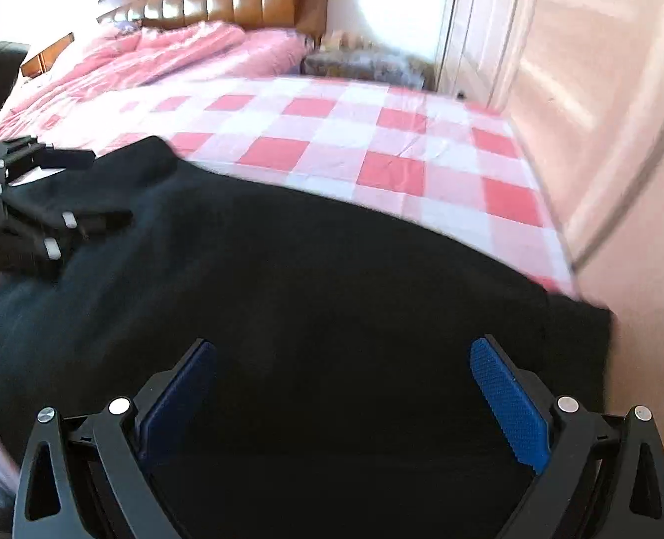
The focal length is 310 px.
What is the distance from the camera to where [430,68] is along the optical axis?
126.9 cm

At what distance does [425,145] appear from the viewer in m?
0.306

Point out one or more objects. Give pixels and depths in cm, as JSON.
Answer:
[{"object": "pink quilt", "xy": [171, 50], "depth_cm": 84.7}, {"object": "checked sheet", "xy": [344, 144], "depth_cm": 30.1}]

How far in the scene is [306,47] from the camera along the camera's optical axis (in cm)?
115.3

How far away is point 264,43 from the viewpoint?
100.7cm

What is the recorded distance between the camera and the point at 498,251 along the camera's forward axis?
0.222 m

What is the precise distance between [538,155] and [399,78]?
1071mm

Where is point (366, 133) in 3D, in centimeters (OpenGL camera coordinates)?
(3.8, 15.1, -31.6)

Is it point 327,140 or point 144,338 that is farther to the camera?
point 327,140

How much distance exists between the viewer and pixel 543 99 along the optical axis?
0.267 meters

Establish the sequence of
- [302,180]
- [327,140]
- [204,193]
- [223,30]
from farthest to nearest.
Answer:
[223,30] → [327,140] → [302,180] → [204,193]

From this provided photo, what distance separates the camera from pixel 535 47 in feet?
0.869

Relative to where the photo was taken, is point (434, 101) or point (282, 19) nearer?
point (434, 101)

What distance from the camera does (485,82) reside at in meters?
0.485

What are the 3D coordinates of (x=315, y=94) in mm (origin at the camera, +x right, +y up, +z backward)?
(-25, 242, -377)

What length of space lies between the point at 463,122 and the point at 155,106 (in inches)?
18.28

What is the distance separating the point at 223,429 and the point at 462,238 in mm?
212

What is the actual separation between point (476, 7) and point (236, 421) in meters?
0.947
